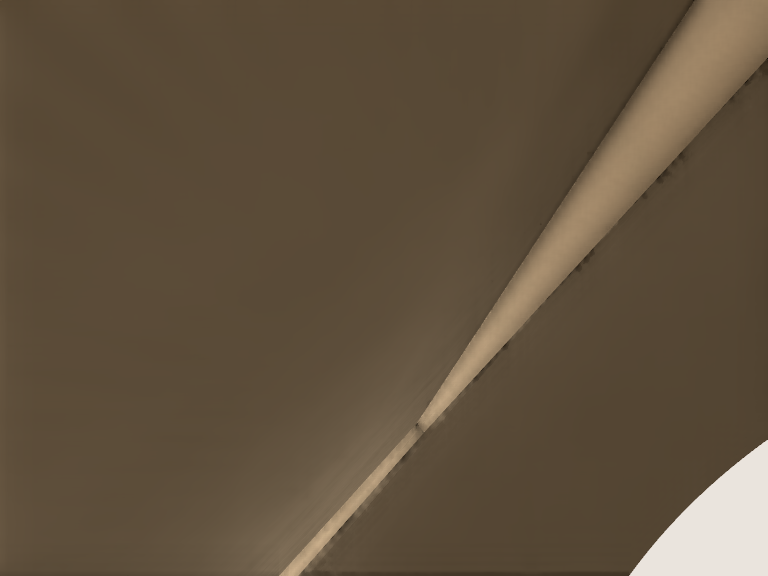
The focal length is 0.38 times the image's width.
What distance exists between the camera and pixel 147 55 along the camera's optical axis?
0.170ft

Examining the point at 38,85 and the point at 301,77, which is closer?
the point at 38,85

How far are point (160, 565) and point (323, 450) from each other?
18.2 centimetres

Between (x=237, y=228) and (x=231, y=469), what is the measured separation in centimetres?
18.3

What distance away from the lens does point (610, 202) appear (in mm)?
445

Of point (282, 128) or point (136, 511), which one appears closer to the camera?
point (282, 128)

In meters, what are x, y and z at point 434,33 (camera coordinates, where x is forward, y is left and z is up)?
(0.092, -0.015, 0.076)

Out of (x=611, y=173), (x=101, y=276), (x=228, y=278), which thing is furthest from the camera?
(x=611, y=173)

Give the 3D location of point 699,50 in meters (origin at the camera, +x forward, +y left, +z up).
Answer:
(0.305, -0.310, 0.234)

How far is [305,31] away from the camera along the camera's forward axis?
0.067 meters

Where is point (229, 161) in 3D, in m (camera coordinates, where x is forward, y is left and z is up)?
(0.073, 0.036, 0.030)

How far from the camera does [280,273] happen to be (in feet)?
0.365

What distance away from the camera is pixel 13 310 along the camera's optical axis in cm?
6.1

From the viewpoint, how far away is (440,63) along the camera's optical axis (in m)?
0.102

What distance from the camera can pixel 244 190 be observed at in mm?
80

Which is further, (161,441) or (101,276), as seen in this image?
(161,441)

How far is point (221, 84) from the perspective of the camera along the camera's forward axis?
62 mm

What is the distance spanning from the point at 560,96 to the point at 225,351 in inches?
9.50

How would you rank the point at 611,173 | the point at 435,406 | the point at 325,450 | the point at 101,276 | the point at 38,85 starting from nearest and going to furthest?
the point at 38,85 < the point at 101,276 < the point at 325,450 < the point at 611,173 < the point at 435,406

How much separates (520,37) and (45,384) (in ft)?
0.631

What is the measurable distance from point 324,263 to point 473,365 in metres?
1.037

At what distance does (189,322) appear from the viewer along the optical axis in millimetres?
95
